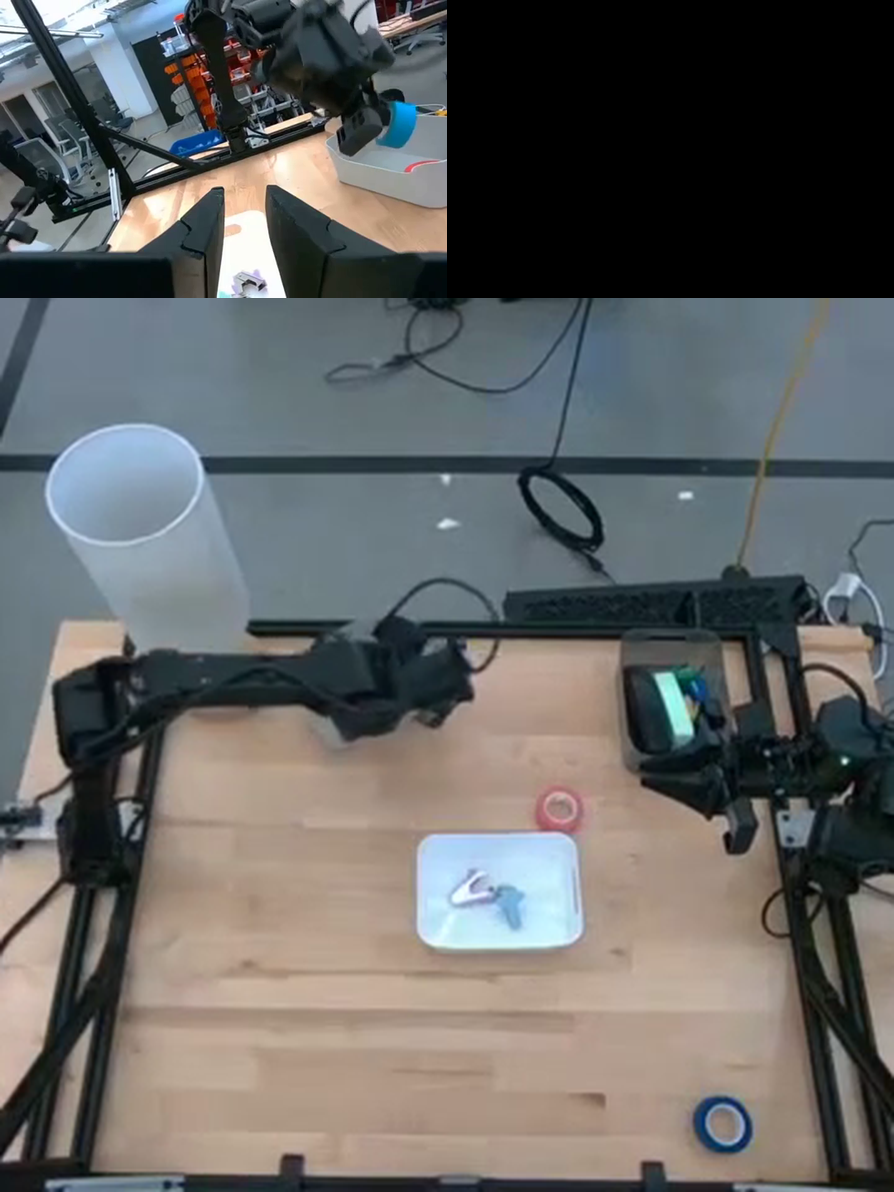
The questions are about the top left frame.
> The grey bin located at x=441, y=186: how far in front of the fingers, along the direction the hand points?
about 22.4 centimetres
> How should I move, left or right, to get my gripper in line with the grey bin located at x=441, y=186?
right
